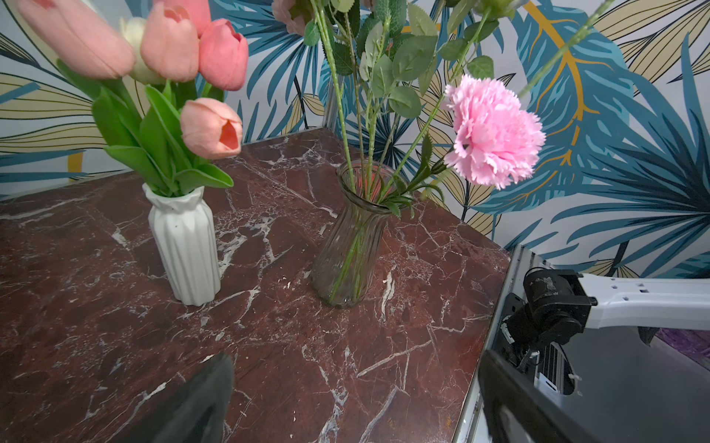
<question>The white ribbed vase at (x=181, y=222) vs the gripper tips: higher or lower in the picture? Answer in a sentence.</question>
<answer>In the picture, the white ribbed vase at (x=181, y=222) appears higher than the gripper tips.</answer>
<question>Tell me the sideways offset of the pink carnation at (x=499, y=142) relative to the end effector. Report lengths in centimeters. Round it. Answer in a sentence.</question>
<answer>For the fingers to line up with the pink carnation at (x=499, y=142), the hand should shift 9 centimetres to the right.</answer>
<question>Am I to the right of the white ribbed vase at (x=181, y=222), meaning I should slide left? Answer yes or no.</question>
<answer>yes</answer>
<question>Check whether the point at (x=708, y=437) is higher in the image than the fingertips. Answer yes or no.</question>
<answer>No.</answer>
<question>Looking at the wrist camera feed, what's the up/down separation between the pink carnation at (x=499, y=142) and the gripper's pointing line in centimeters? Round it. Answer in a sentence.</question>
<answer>The up/down move of the end effector in its own frame that lines it up with the pink carnation at (x=499, y=142) is 6 centimetres up.</answer>
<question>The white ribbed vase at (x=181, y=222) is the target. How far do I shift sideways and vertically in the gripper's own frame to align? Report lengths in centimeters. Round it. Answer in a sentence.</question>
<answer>Aligning the claw with the white ribbed vase at (x=181, y=222) in the gripper's own frame takes 18 centimetres to the left and 3 centimetres down.</answer>
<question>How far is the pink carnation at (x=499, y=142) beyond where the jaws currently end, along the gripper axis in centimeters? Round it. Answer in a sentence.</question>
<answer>Measured along the approach axis, the fingertips are short of the pink carnation at (x=499, y=142) by 9 centimetres.</answer>
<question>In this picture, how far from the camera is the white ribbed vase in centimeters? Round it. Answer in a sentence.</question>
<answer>The camera sees the white ribbed vase at a depth of 26 centimetres.</answer>
